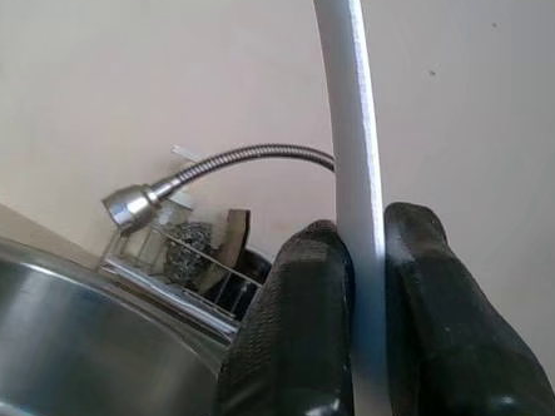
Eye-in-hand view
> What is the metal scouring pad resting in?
A wire rack
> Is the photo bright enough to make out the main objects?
Yes, the lighting is bright enough to see the main objects clearly.
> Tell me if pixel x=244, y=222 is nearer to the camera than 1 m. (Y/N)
Y
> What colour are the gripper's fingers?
Black
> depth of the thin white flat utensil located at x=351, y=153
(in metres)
0.081 m
